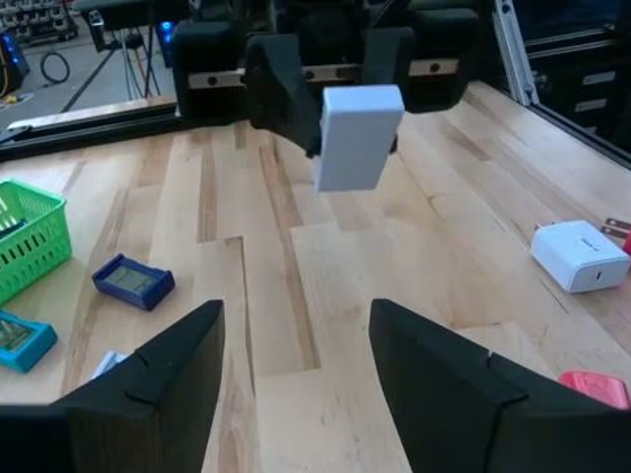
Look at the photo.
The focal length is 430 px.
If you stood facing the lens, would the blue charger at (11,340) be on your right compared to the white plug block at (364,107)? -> yes
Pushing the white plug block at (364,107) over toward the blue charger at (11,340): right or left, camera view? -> left
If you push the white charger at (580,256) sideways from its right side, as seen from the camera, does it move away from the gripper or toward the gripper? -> toward the gripper
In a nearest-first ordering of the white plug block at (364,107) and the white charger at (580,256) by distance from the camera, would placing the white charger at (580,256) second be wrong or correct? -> correct
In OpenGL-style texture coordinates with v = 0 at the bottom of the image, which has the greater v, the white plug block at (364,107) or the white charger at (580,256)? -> the white plug block
